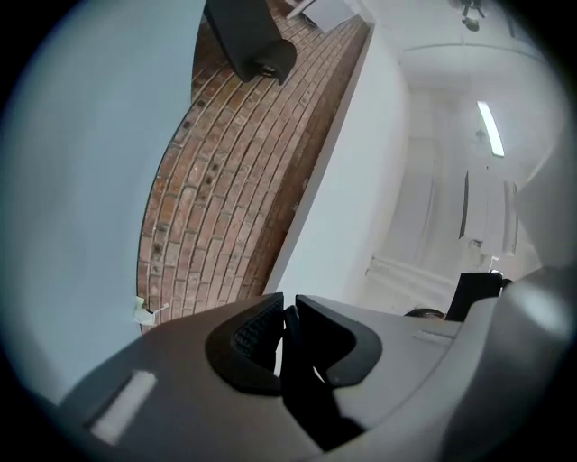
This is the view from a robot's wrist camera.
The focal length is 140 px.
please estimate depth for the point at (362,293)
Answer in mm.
about 1712 mm
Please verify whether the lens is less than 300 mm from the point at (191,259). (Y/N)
N
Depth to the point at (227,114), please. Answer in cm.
about 44.5 cm
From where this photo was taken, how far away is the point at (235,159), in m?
about 0.534 m
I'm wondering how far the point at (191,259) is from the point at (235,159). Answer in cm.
about 49.0 cm
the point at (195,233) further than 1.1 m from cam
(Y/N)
N
